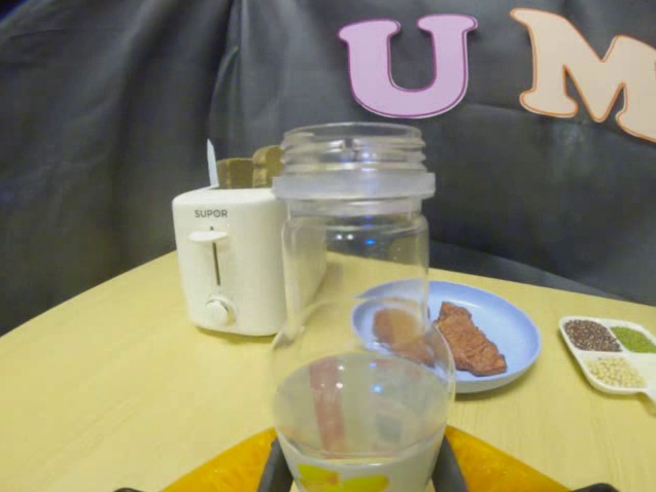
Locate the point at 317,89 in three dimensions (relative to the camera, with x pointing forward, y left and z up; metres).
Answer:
(0.684, 0.033, 0.409)

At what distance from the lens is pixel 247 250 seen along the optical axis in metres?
0.318

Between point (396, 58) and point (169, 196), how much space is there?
596mm

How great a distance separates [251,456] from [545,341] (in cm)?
33.4

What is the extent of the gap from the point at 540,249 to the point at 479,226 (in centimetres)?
13.4

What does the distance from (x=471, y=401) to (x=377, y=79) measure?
2.186 feet

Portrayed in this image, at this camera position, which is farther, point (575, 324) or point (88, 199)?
point (88, 199)

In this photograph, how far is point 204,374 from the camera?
0.927ft

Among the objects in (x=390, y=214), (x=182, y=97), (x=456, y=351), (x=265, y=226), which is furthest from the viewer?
(x=182, y=97)

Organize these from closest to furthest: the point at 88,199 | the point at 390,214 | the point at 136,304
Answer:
the point at 390,214
the point at 136,304
the point at 88,199

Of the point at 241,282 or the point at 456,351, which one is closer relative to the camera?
the point at 456,351

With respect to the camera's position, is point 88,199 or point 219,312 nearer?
point 219,312

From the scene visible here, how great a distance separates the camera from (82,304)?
0.440 meters

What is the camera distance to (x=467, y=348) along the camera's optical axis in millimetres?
278

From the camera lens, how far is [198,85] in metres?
0.714

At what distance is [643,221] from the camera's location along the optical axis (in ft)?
1.368

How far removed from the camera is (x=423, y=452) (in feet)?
0.271

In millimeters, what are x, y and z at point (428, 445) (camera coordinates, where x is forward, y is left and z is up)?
(83, -30, -70)

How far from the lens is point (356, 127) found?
78 mm

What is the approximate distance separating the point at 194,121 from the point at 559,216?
839 mm

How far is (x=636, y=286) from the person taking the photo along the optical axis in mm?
448

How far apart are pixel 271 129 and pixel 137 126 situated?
32.0cm

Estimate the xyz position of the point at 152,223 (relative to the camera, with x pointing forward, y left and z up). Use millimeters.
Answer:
(689, 394, 71)
